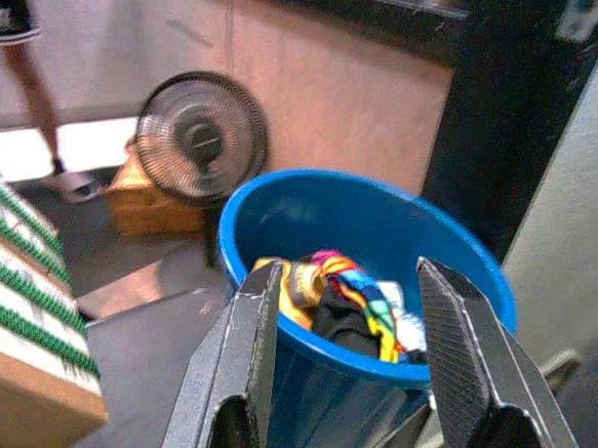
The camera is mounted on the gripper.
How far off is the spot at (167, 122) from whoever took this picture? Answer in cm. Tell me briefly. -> From the lens, the spot at (167, 122) is about 102 cm away.
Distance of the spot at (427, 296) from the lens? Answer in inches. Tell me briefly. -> The estimated depth of the spot at (427, 296) from the camera is 4 in.
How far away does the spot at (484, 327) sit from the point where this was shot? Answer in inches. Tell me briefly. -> Along the camera's viewing axis, the spot at (484, 327) is 3 in out.
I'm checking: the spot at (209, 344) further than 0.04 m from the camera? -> Yes.
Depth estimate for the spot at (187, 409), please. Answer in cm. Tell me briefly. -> The camera is separated from the spot at (187, 409) by 7 cm.
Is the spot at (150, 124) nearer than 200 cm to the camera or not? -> Yes.
